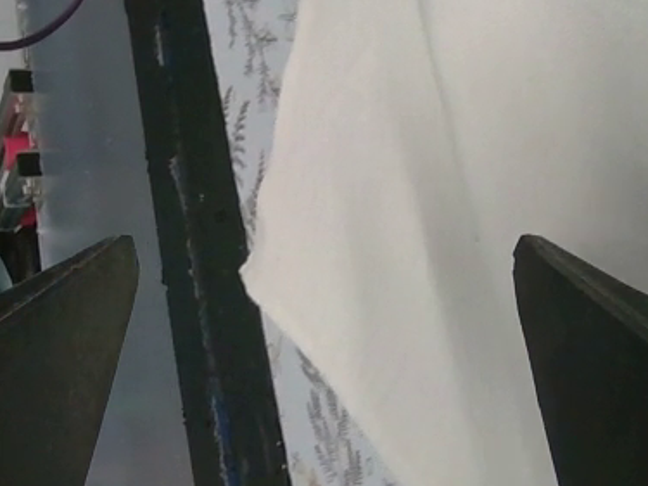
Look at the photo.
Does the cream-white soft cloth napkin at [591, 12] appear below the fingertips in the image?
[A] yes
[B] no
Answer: B
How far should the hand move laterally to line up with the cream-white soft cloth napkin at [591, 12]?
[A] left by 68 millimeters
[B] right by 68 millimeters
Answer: B
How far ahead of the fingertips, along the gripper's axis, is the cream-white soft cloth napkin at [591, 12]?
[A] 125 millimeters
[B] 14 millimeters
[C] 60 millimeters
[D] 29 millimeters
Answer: C
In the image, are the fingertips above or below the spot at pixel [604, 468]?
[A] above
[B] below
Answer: A
